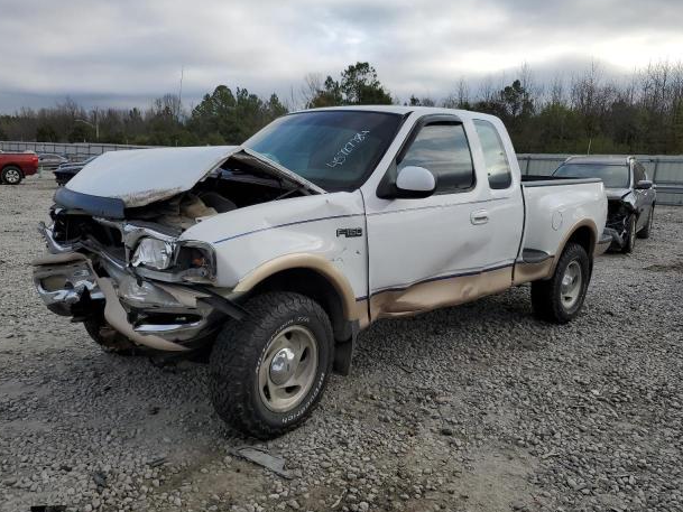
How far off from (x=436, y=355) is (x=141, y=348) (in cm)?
254

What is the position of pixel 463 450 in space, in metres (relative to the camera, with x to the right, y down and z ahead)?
(0.73, 1.16, 3.41)

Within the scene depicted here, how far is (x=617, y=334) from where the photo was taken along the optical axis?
18.7 feet

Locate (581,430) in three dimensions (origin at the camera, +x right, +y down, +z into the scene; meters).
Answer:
(1.55, 1.13, 3.70)

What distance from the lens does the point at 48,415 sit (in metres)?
3.64

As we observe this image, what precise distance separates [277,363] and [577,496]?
175cm

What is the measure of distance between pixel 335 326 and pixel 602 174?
31.5 ft

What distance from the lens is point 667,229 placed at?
14.7 meters

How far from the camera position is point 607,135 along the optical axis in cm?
4127

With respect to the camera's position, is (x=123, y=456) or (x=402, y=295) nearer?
(x=123, y=456)

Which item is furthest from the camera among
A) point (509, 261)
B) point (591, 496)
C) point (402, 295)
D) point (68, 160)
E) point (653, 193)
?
point (68, 160)

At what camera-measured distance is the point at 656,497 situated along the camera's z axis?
2997 millimetres

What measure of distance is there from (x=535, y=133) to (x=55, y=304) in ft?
141

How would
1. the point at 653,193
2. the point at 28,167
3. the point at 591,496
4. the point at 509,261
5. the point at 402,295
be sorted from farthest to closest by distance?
the point at 28,167
the point at 653,193
the point at 509,261
the point at 402,295
the point at 591,496

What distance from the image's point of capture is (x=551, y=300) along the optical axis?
5765 mm

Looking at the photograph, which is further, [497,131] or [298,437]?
[497,131]

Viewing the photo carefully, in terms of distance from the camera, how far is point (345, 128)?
4.34 metres

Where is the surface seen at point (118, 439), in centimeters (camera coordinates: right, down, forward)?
(-131, 108, 337)

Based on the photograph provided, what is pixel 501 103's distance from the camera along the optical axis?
44.9 m

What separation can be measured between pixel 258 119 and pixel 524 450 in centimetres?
5483

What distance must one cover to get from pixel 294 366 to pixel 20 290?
4.60 metres

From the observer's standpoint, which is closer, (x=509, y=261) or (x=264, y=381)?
(x=264, y=381)

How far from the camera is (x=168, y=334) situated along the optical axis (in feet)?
9.83
